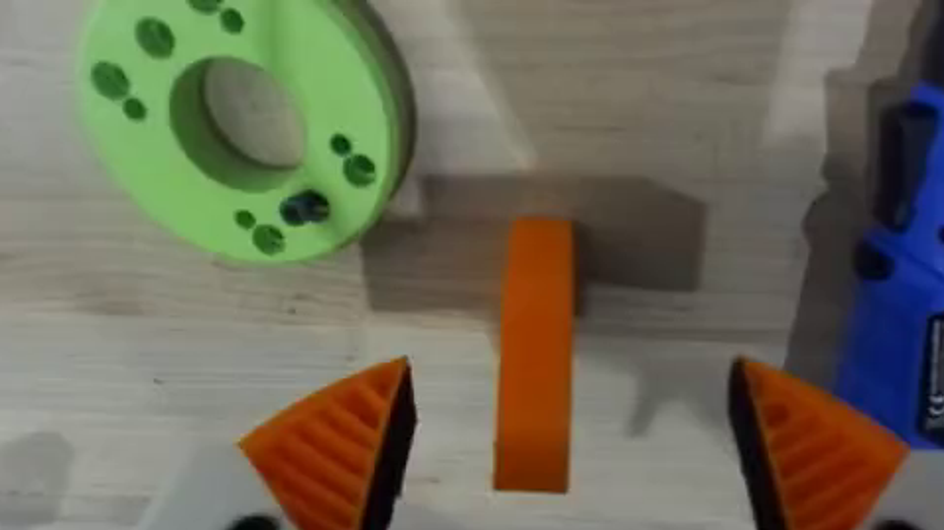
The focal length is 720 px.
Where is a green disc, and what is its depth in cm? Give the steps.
Location: (156, 40)
Endpoints: (89, 131), (410, 131)
Size in the image = 410 - 89 = 321 px
True size ≈ 9.0 cm
Distance = focal length · true size / size in the image = 720 · 9.0 / 321 = 20.2 cm
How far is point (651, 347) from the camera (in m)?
0.264
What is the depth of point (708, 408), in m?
0.279
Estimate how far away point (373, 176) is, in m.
0.216
